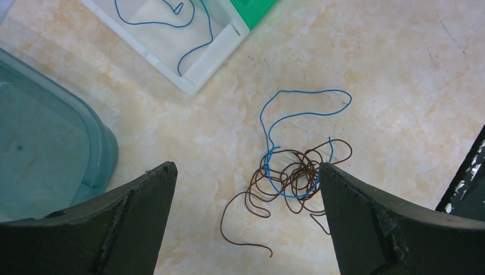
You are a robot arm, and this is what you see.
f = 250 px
Prompt: Were the photo reflected across its horizontal midline, where would the translucent teal tray at pixel (59, 145) end up, left or right?
Response: Left

Prompt: Which vertical edge of the frame is not the closest one to the translucent teal tray at pixel (59, 145), right or left?
Response: Right

